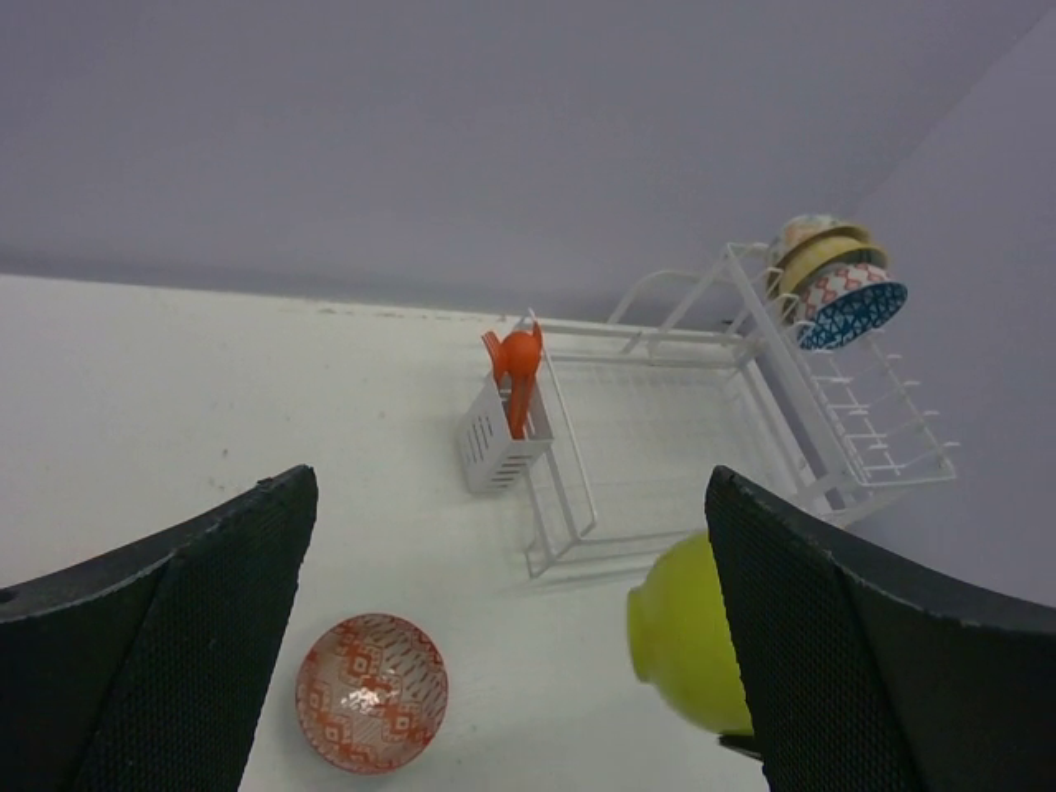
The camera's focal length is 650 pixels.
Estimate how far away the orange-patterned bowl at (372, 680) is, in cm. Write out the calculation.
Physical span ≈ 11.6 cm
Edge pixels: (296, 693), (446, 693)
Span in the image = 446 - 296 = 150 px
Distance from the camera = focal length · physical span / span in the image = 650 · 11.6 / 150 = 50.3 cm
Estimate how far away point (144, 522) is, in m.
0.55
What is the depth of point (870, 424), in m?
0.90
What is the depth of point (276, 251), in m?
0.71
